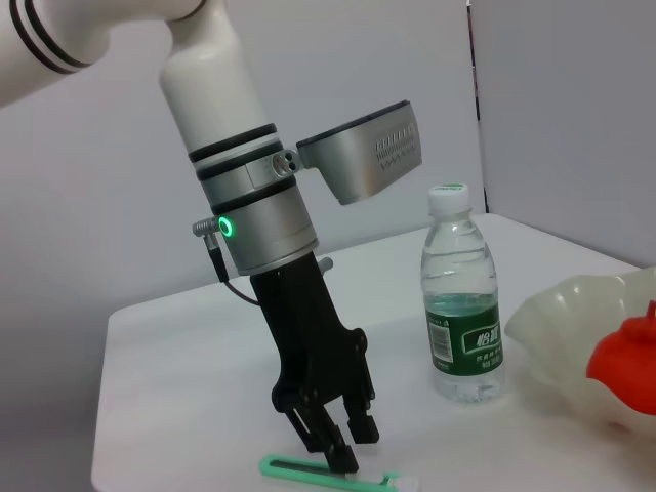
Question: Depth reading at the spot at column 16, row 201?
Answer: Roughly 815 mm

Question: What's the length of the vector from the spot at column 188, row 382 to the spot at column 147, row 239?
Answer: Roughly 314 mm

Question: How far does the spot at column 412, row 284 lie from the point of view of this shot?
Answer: Roughly 776 mm

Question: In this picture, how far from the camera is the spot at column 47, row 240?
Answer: Roughly 840 mm

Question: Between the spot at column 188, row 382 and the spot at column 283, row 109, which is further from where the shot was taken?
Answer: The spot at column 283, row 109

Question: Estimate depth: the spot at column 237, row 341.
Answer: Roughly 704 mm

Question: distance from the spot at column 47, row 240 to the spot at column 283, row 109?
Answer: Roughly 366 mm

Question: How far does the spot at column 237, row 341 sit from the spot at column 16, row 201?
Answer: Roughly 363 mm

